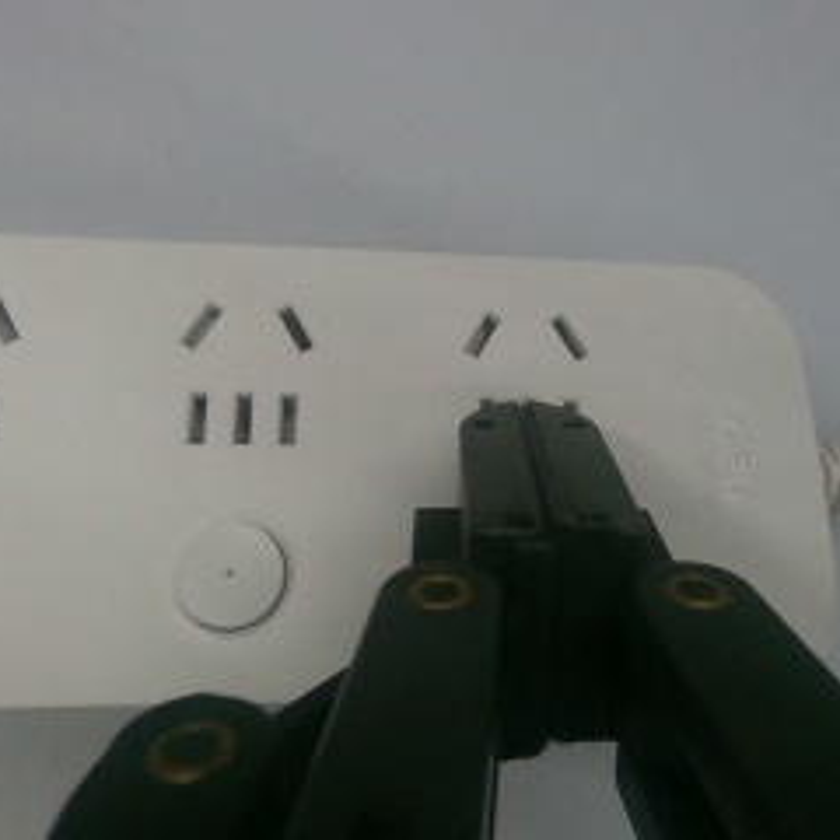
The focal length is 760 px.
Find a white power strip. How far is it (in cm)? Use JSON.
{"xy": [75, 453], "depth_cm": 10.3}
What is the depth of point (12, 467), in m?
0.102
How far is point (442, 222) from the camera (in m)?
0.156
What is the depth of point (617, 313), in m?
0.119
